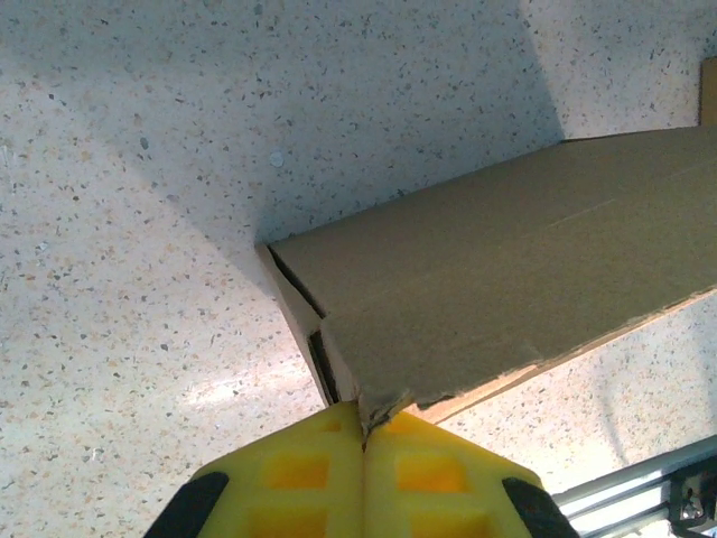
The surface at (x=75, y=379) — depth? The surface at (x=75, y=379) sits about 223 mm away.
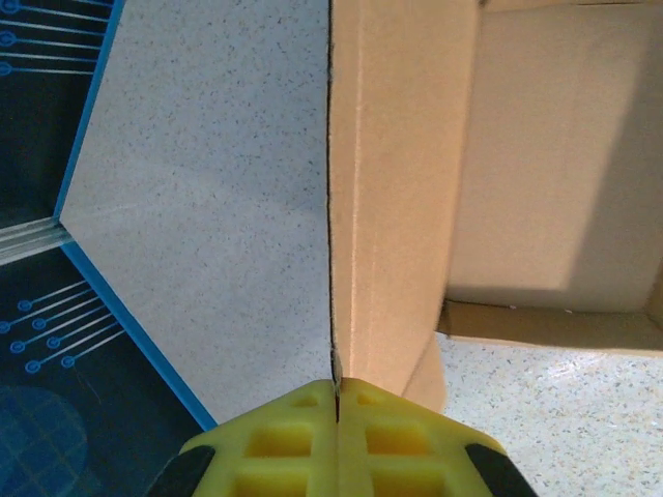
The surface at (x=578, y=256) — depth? The surface at (x=578, y=256) sits about 267 mm away.
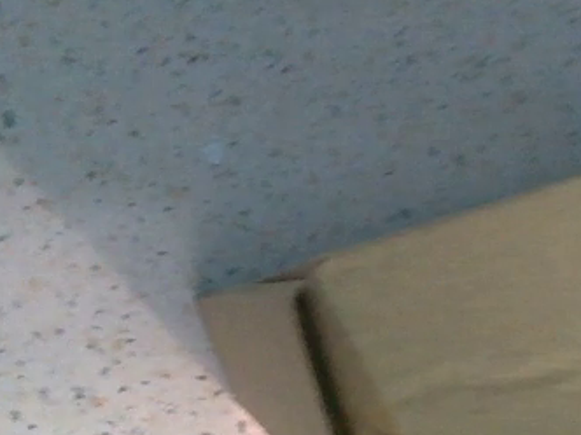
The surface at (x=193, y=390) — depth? The surface at (x=193, y=390) sits about 230 mm away.
